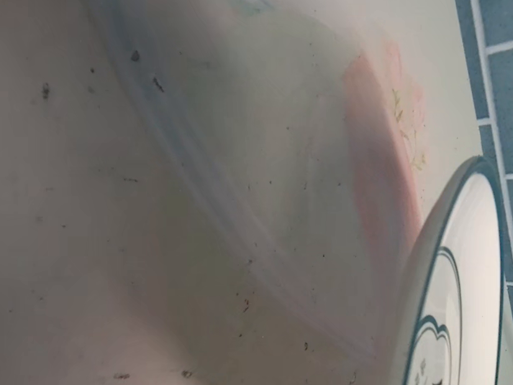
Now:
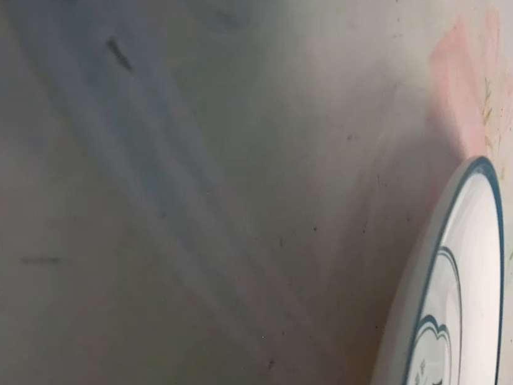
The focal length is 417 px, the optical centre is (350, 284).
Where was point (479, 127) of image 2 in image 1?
[393, 123]
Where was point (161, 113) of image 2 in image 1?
[178, 113]
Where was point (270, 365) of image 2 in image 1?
[249, 263]
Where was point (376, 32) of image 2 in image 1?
[298, 64]
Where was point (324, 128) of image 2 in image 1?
[269, 122]
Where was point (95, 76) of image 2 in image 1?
[148, 95]
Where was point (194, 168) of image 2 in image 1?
[196, 141]
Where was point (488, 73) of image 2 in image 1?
[396, 85]
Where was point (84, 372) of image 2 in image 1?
[150, 240]
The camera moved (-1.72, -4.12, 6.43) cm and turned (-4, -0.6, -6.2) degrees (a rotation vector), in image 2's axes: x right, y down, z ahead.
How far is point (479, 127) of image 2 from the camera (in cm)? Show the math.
Match in image 1: (393, 123)
Lens distortion: small, but non-square pixels can throw off triangulation
Depth by eye: about 18.9 cm
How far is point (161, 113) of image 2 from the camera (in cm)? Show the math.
Match in image 1: (178, 113)
Lens distortion: small, but non-square pixels can throw off triangulation
Depth by eye: about 6.8 cm
